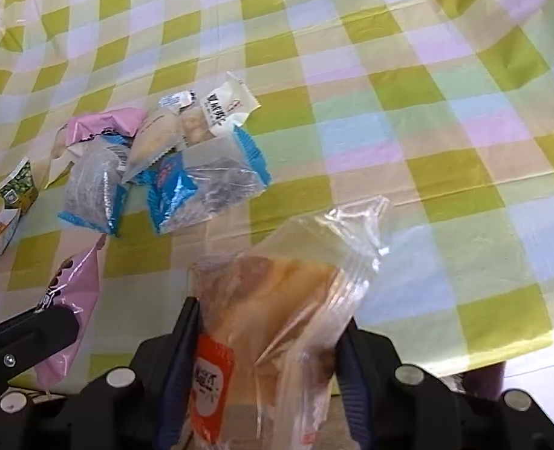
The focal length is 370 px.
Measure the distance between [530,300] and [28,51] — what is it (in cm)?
73.2

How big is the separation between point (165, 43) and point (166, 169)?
11.38 inches

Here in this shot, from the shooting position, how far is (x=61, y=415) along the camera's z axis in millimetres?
65

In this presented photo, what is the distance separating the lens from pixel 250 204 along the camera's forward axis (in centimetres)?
25.6

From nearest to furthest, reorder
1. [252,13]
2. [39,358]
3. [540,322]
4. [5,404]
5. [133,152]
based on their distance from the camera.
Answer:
[5,404]
[39,358]
[540,322]
[133,152]
[252,13]

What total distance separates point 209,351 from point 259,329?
17 mm

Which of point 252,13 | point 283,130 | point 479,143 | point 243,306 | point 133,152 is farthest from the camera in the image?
point 252,13

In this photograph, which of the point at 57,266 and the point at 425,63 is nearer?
the point at 57,266

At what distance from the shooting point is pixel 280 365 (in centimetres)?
8.8

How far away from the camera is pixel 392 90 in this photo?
0.294 meters

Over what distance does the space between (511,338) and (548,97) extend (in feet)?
0.689

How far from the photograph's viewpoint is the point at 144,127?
284 mm

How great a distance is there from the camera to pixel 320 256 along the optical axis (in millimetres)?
93

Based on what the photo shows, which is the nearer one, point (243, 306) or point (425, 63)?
point (243, 306)

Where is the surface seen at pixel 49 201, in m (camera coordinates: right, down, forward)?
(-0.220, -0.022, 0.313)

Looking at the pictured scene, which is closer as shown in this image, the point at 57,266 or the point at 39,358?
the point at 39,358

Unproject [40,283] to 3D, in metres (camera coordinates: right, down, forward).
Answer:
(-0.191, 0.049, 0.257)

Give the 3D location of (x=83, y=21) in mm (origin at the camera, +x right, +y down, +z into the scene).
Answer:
(-309, -325, 474)

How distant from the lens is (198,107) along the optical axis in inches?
11.89

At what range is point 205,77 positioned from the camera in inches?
14.47

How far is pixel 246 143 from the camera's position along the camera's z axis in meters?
0.256

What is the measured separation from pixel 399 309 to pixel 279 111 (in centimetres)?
19.4

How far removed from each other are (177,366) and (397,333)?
5.38 inches
